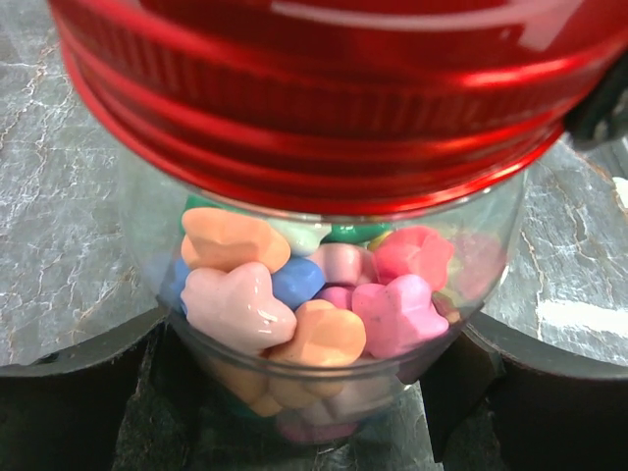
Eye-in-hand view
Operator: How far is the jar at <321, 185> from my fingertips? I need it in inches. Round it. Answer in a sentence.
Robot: Measured at the fingertips, my distance to the jar at <321, 185> is 4 inches.
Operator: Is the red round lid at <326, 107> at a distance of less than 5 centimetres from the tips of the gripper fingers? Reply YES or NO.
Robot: NO.
